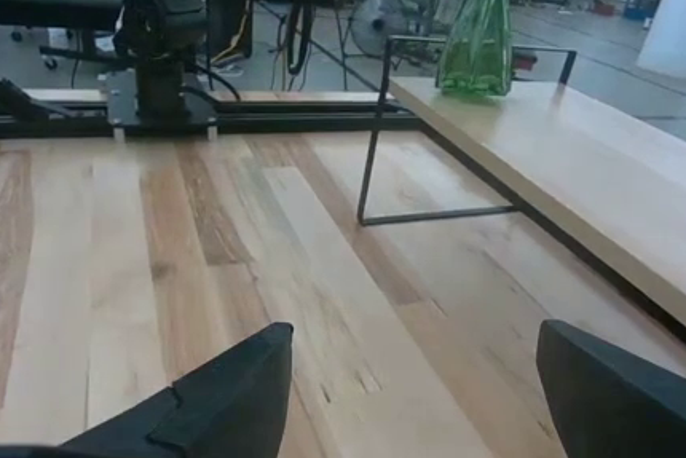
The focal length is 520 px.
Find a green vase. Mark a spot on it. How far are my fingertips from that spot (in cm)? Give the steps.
Where the fingertips would meet: at (417, 339), depth ≈ 10.9 cm
Green vase: at (473, 74), depth ≈ 41.0 cm
Forward = object depth − fingertip depth = 41.0 − 10.9 = 30.1 cm
Right of the fingertips ≈ 7.3 cm
Down from the fingertips ≈ -15.9 cm
Distance = √(forward² + right² + down²) = √(30.1² + 7.3² + (-15.9)²) = 34.8 cm
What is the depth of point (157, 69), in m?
0.603
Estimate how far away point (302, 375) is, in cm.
34.6
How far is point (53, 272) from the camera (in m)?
0.398
